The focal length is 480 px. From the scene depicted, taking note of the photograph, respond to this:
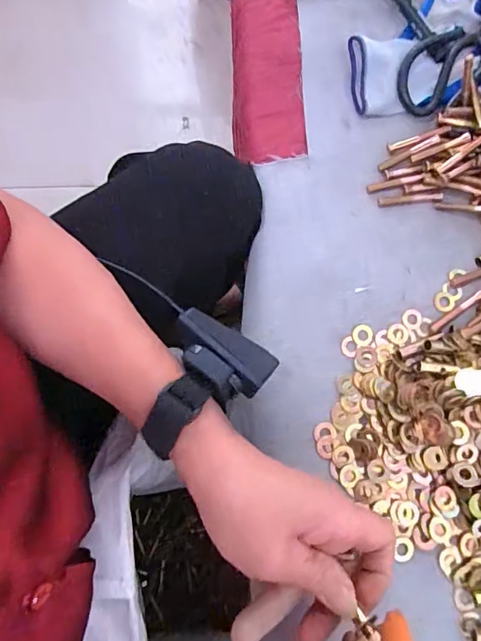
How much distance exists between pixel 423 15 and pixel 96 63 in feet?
2.386

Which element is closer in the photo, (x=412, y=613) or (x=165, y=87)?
(x=412, y=613)

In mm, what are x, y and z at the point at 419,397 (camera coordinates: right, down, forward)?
(135, 57, 355)

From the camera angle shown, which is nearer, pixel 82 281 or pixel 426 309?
pixel 82 281

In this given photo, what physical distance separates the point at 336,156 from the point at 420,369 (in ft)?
0.629

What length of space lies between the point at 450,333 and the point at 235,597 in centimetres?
43.5

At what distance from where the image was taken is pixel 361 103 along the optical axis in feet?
1.328

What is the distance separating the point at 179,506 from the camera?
2.136ft

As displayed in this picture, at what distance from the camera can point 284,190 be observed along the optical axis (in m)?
0.392

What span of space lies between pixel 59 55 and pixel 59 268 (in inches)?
32.39

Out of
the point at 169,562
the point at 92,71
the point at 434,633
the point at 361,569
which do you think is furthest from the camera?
the point at 92,71

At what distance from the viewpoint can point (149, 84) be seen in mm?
962

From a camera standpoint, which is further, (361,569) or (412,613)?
(412,613)

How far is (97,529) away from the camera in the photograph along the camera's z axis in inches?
13.46

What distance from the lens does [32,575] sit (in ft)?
0.878

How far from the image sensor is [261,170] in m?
0.397

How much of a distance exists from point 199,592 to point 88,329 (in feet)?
1.465

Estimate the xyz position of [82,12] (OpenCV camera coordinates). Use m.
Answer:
(-0.301, -0.591, 0.910)

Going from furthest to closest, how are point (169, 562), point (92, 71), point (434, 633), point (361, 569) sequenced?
point (92, 71), point (169, 562), point (434, 633), point (361, 569)

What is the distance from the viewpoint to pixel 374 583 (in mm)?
288

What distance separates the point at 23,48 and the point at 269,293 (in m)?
0.853

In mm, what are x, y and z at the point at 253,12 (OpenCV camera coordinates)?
(12, -286, 429)

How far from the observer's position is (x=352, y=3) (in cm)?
42.6
